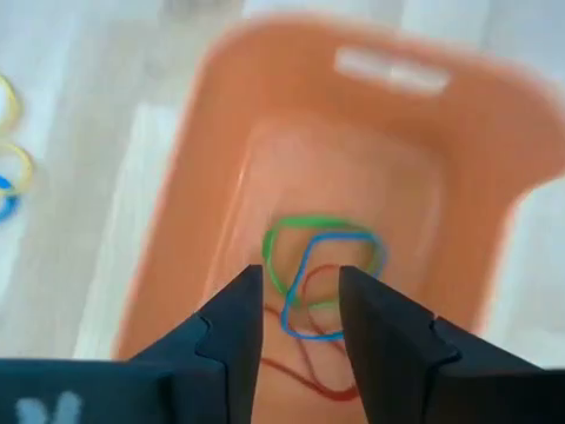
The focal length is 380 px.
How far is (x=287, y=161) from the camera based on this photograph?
0.219m

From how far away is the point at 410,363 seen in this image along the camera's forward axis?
0.215 ft

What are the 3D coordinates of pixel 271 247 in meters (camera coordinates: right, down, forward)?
(-0.007, 0.020, 0.215)

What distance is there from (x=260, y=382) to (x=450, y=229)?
131 mm

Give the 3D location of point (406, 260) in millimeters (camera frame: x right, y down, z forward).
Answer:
(69, 27, 217)

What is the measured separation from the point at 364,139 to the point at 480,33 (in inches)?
3.74

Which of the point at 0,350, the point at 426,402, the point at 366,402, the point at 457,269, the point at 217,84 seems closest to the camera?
the point at 426,402

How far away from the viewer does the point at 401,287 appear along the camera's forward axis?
216mm

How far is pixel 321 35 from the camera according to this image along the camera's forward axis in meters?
0.155

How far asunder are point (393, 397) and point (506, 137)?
13.8 cm

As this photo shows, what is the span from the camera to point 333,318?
214mm

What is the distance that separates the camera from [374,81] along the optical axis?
0.171 metres

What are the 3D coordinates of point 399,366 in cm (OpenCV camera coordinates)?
(2.1, 2.8, 7.0)

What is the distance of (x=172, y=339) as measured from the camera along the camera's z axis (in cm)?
6.3

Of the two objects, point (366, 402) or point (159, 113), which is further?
point (159, 113)

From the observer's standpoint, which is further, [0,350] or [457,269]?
[0,350]

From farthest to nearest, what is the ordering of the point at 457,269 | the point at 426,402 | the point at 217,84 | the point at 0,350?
1. the point at 0,350
2. the point at 457,269
3. the point at 217,84
4. the point at 426,402

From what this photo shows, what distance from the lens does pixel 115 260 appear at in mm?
216

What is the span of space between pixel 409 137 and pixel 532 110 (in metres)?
0.066

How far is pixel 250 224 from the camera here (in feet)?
0.708

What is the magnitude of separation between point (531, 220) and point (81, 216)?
0.851 feet

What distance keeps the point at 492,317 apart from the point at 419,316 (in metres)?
0.175

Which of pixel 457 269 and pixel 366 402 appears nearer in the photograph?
pixel 366 402
